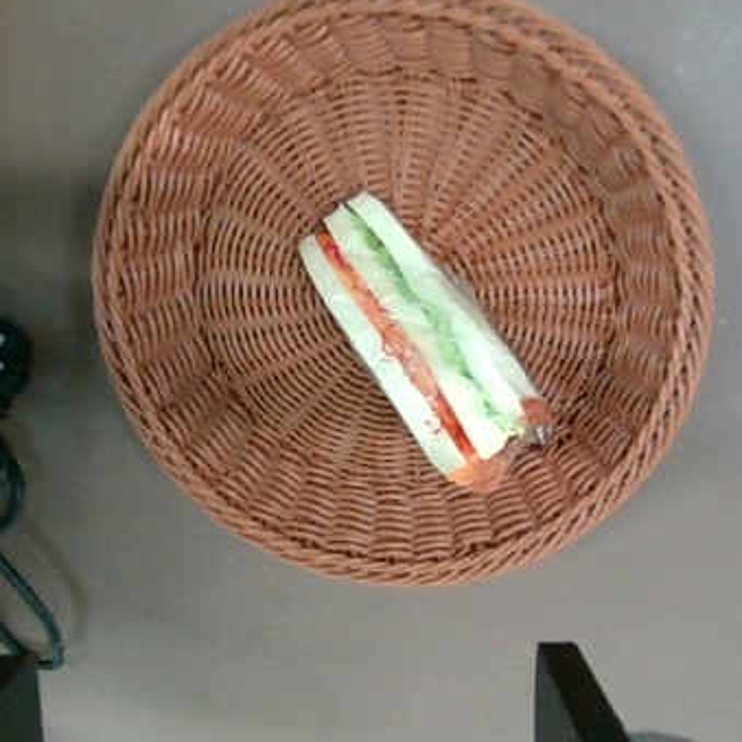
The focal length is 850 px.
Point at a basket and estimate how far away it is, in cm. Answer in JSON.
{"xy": [184, 250], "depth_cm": 43.7}
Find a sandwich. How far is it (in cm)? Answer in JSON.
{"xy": [425, 338], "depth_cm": 36.5}
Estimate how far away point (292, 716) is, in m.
0.546
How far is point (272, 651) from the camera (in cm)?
53.2
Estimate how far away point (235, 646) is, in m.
0.533
